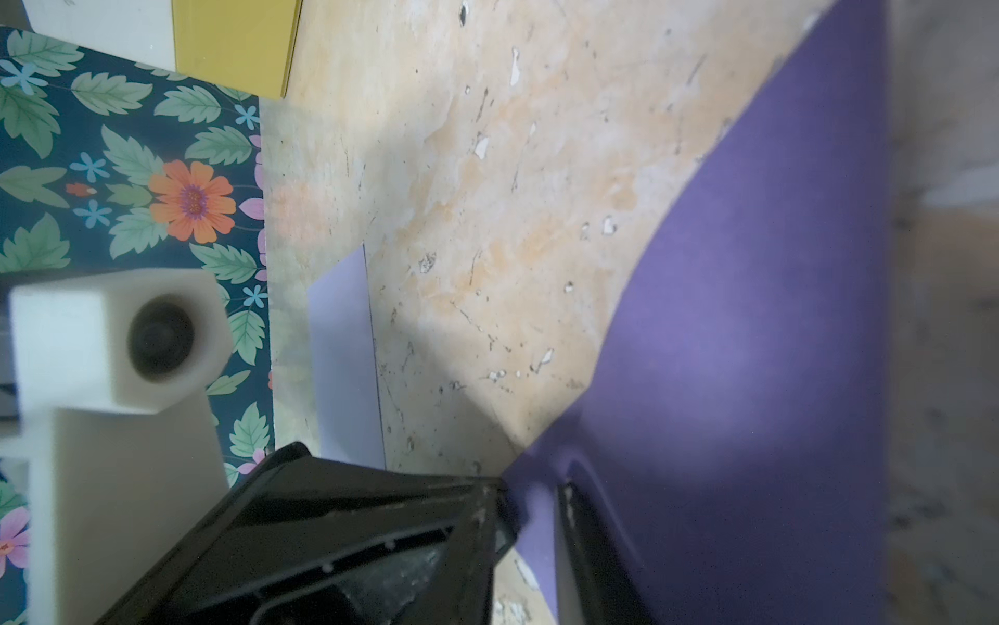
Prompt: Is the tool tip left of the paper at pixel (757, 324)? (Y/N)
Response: Y

